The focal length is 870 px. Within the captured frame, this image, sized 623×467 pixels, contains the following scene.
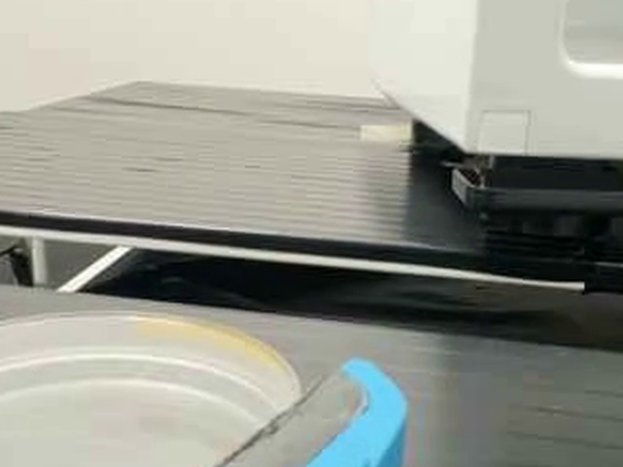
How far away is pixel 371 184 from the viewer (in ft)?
1.683

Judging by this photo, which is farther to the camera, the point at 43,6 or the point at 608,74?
the point at 43,6

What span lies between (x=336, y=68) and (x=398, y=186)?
69.7 centimetres

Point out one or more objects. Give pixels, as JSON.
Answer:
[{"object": "petri dish", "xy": [58, 429]}]

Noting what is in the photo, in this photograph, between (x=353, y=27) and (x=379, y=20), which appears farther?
(x=353, y=27)

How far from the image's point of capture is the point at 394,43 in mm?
541

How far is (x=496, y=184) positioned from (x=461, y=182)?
19mm

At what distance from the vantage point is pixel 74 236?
0.403 meters

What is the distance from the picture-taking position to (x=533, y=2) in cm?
34.0

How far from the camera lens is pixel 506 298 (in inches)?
14.73

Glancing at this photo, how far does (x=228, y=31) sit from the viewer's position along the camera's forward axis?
1194 mm

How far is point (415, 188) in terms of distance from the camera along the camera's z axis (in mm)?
507

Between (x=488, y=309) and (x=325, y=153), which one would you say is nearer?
(x=488, y=309)

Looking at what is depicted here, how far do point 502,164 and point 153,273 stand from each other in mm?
170

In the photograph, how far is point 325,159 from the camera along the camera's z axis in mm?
586

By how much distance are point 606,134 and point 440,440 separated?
0.200 meters

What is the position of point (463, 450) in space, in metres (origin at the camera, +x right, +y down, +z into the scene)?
(0.034, 0.049, 0.191)

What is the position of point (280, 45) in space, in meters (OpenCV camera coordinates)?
(-0.040, -0.249, 1.186)
